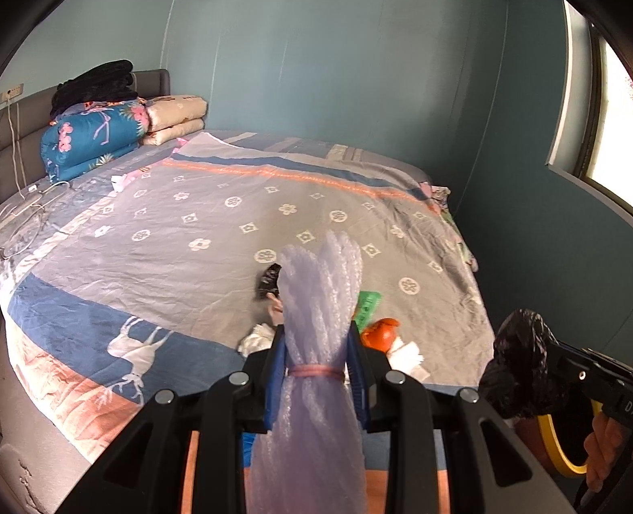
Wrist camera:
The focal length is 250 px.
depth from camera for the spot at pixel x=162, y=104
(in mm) I'd estimate 1181 mm.
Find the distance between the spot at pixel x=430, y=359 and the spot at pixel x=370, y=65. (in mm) It comes to 1705 mm.
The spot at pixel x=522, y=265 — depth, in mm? Around 752 mm.
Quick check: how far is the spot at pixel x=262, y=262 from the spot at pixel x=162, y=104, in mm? I'd say 1549 mm.
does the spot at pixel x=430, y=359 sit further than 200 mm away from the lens Yes.
